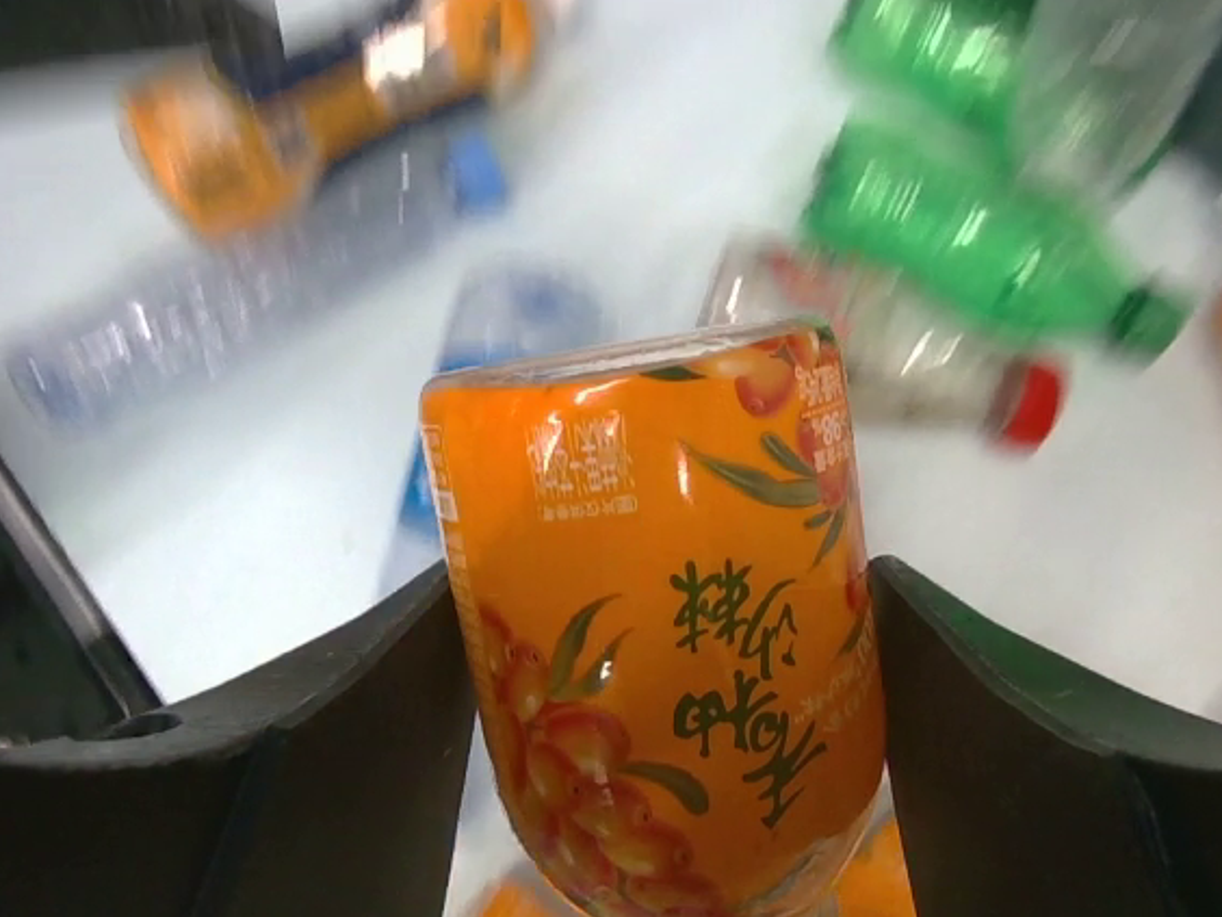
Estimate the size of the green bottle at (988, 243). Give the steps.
Real span ≈ 16.2 cm
Opposite edges: (823, 161), (1174, 336)
Apparent span = sqrt((1174 - 823)^2 + (336 - 161)^2) = 392 px
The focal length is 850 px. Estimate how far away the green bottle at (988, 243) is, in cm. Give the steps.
Depth = focal length * real span / apparent span = 850 * 16.2 / 392 = 35.1 cm
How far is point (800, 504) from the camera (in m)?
0.106
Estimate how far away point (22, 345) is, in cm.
41.1
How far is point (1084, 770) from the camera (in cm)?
6.7
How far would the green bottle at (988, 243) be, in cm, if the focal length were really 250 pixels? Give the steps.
Depth = focal length * real span / apparent span = 250 * 16.2 / 392 = 10.3 cm
